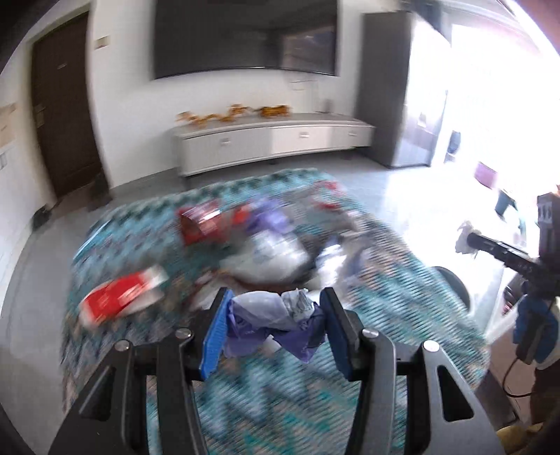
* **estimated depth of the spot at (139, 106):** 105.6 cm
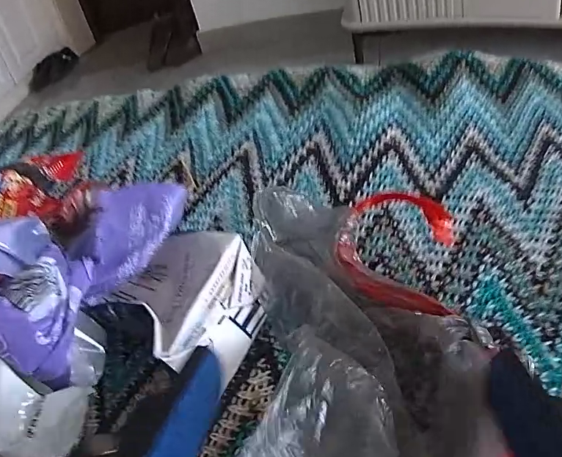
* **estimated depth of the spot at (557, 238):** 16.2 cm
